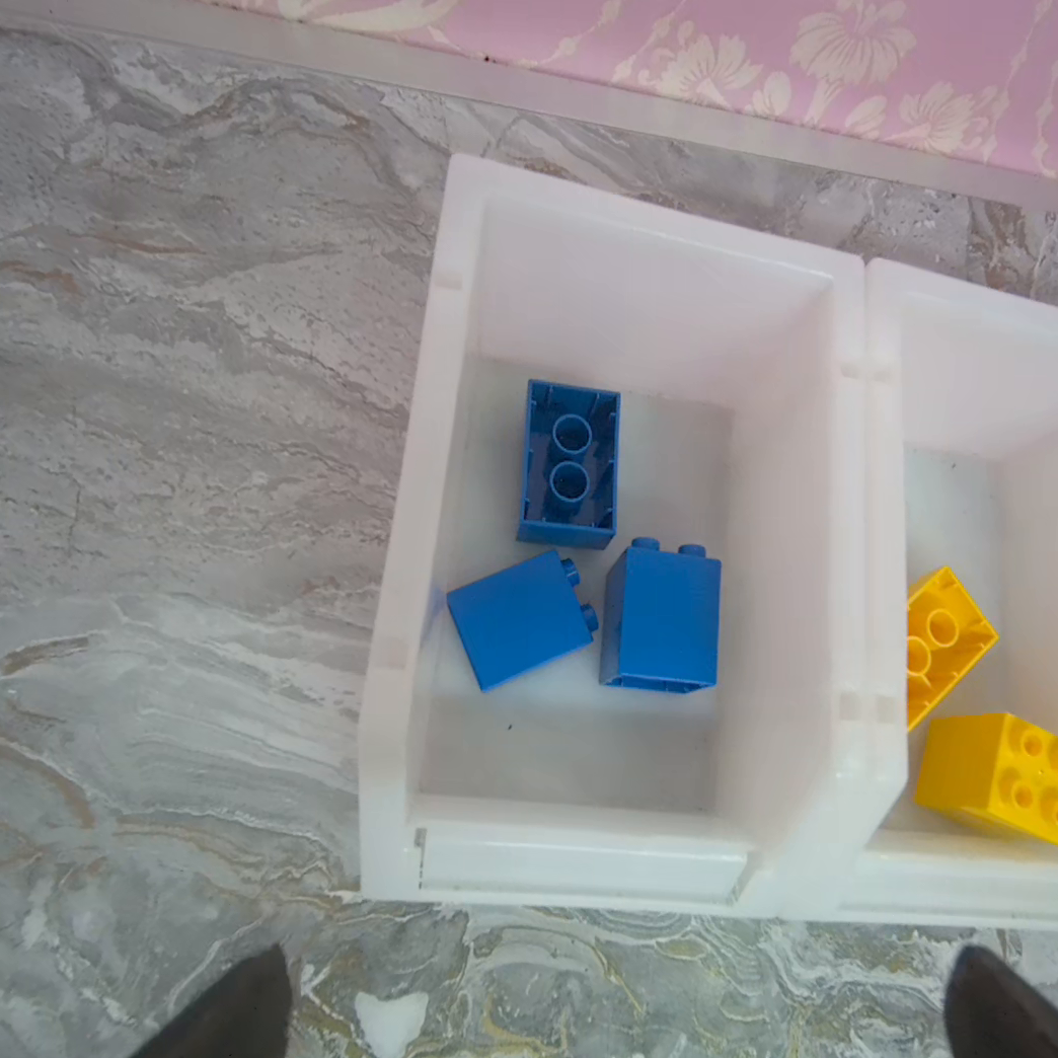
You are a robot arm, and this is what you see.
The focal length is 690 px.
### Which lateral direction should the yellow lego seen at (1000, 770) be displaced in so that it is horizontally centred in the frame, the camera remaining stationary?
a: left b: right
a: left

### Going by the image alone, is the blue brick seen at (520, 618) on the right or the left of the yellow lego seen at (1000, 770)?
a: left b: right
a: left

### For the blue lego seen at (662, 589), the stationary target, which direction must the yellow lego seen at (1000, 770) be moved horizontally in the image?
a: left b: right
a: left

### With the blue lego seen at (662, 589) as the fixed target, is the yellow lego seen at (1000, 770) moved down or up in the image?
a: up b: down
a: up

### is the blue brick seen at (520, 618) narrow enough for a gripper opening of 7 centimeters?
a: Yes b: No
a: Yes

